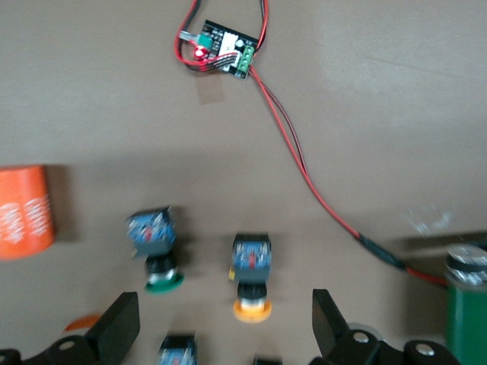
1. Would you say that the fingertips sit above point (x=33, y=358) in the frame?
Yes
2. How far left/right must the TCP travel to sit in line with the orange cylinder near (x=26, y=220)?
189 mm to the left
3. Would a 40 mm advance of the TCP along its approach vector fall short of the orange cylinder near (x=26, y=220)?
Yes
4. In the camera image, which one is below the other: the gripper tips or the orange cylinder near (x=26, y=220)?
The gripper tips
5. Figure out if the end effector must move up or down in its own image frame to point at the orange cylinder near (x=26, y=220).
Up
